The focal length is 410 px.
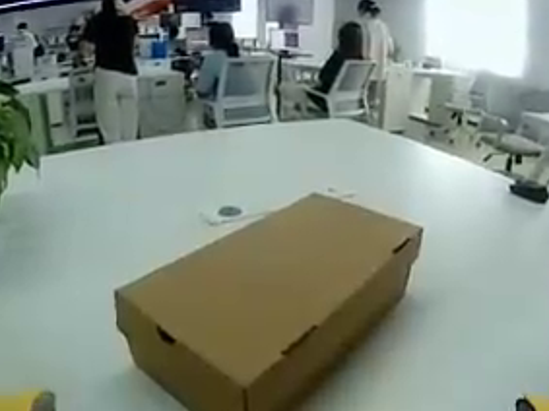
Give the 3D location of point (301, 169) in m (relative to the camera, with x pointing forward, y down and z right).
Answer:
(0.911, -0.080, 0.061)

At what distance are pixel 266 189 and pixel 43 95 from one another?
2822 mm

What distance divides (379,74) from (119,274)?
3.44 m

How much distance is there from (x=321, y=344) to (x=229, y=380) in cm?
9.5

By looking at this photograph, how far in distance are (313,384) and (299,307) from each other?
0.269 ft

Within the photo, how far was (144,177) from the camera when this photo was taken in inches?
33.69

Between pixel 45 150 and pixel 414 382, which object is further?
pixel 45 150

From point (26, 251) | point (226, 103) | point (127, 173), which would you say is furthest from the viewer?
point (226, 103)

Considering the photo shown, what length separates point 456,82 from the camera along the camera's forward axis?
13.571 ft

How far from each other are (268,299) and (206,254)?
91 mm

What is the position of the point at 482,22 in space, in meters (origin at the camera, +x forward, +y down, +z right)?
(4.147, -2.244, 2.502)

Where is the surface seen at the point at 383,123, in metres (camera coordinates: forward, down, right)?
(4.034, -0.847, 1.110)

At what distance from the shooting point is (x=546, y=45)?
11.598 ft

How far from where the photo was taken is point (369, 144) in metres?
1.12

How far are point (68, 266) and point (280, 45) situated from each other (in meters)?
3.64

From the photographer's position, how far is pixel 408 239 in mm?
421

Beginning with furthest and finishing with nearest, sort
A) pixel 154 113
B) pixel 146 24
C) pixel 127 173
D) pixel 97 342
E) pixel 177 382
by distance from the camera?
pixel 146 24 → pixel 154 113 → pixel 127 173 → pixel 97 342 → pixel 177 382

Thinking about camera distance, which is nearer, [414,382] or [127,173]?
[414,382]

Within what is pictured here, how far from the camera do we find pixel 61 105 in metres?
2.92

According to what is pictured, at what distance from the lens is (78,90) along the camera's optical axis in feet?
9.00

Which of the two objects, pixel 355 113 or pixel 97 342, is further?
pixel 355 113

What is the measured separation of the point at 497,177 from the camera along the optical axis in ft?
2.98

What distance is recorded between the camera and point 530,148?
245.0cm
